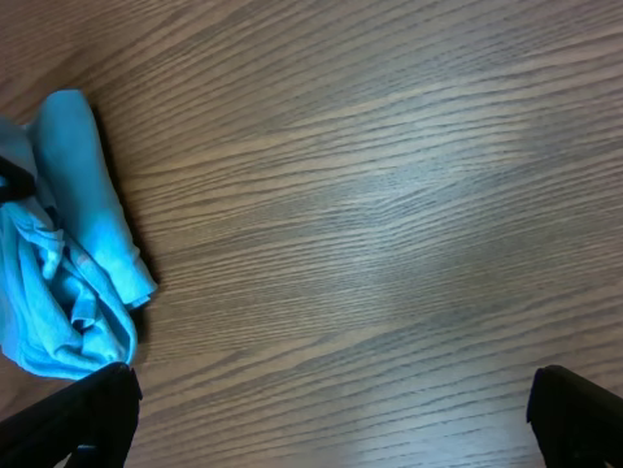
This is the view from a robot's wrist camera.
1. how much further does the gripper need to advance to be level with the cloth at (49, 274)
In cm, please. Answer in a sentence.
Along where the gripper points, the separation between its tips and the cloth at (49, 274) is 19.4 centimetres.
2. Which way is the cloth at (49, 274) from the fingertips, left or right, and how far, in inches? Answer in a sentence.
The horizontal offset in the image from the tool tip to the cloth at (49, 274) is 8.3 inches left.
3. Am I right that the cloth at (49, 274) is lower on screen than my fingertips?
No.
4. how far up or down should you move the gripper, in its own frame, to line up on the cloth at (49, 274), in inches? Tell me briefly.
The gripper should go 3.4 inches down.
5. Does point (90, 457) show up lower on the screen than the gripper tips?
Yes.
